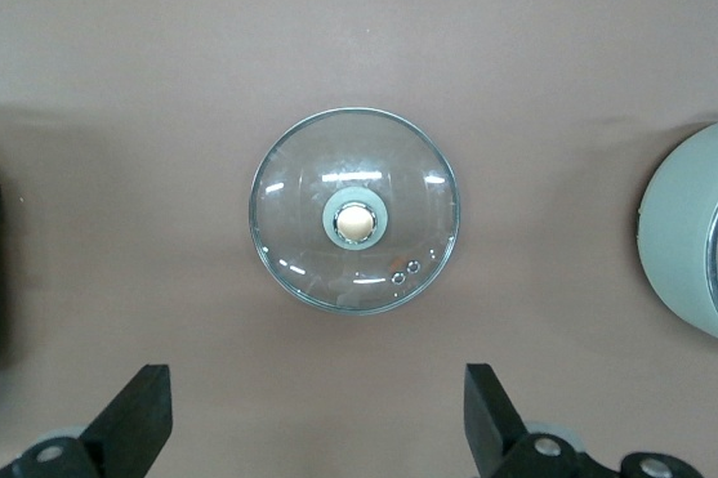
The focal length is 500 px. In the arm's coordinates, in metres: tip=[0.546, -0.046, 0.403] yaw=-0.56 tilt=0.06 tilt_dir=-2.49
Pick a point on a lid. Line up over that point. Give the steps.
Lid: at (353, 200)
Going straight down, the gripper lands at: (348, 195)
Error right in the image ≈ 0.006 m
Error up in the image ≈ -0.004 m
Image right, in the arm's axes = (cos(yaw), sin(yaw)) = (cos(-0.56), sin(-0.56)) = (0.847, -0.531)
Image up, in the arm's axes = (-sin(yaw), cos(yaw)) = (0.531, 0.847)
Move = error right * image right + error up * image up = 0.006 * (0.847, -0.531) + (-0.004) * (0.531, 0.847) = (0.003, -0.007) m
New position = tip + move = (0.546, -0.046) + (0.003, -0.007) = (0.549, -0.053) m
Distance to move = sqrt(0.003^2 + (-0.007)^2) = 0.008 m
Lined up before the move (within 0.02 m)? 0.008 < 0.02, so yes
